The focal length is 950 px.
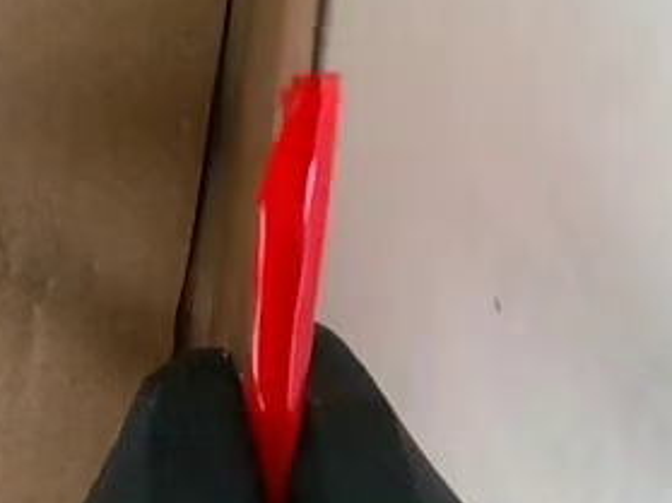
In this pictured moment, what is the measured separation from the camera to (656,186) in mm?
108

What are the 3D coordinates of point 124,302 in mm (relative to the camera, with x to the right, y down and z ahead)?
(-25, 6, 111)

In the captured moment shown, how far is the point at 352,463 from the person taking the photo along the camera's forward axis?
6.6 centimetres

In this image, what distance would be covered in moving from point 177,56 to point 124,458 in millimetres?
54

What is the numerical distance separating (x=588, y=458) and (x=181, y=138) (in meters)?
0.062

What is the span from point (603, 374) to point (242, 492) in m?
0.063

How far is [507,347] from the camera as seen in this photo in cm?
12.0

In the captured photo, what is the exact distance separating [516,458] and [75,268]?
2.31 inches

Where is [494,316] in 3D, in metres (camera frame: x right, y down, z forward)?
(0.019, 0.008, 0.121)

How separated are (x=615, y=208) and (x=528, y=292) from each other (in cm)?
1.5

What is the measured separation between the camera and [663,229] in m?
0.107

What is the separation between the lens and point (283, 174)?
0.070 metres

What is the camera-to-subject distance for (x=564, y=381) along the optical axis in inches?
4.64

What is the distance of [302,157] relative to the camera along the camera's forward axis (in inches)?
2.74

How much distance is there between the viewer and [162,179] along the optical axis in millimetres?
110

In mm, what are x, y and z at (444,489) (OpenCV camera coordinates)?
(8, 17, 68)

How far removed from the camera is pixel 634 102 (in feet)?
0.357
